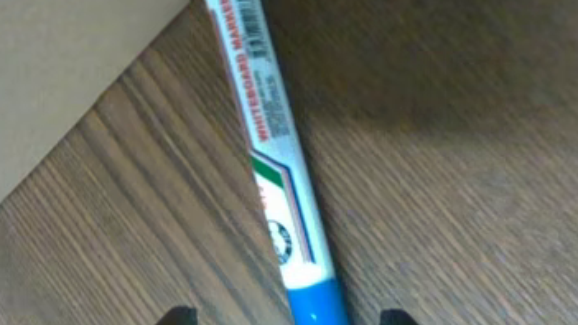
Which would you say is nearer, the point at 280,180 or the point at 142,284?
the point at 280,180

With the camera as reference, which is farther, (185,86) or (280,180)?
(185,86)

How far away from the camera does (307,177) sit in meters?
0.155

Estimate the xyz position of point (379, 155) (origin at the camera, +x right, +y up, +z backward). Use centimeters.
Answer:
(2.8, 0.2, -16.3)

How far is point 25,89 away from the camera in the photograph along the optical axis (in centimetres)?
14.0

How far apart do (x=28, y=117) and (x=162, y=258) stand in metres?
0.058

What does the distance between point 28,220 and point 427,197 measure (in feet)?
0.426

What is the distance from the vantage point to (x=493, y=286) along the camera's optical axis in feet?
0.516

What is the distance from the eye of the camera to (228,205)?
0.169 meters

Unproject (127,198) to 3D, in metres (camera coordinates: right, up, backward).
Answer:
(-0.052, -0.012, -0.174)

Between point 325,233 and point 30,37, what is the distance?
9.7 centimetres

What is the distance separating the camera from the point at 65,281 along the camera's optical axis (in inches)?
6.94

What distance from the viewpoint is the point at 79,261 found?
0.577 feet

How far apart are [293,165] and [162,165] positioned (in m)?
0.047

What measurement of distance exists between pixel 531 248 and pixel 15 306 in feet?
0.538

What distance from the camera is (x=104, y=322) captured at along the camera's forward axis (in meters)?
0.174

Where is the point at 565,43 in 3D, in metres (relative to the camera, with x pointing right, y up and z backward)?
(0.082, 0.035, -0.156)

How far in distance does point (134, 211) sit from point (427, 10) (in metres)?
0.112

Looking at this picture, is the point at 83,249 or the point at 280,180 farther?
the point at 83,249

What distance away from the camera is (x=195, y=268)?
17.0 centimetres

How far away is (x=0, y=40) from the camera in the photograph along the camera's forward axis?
11.8 cm
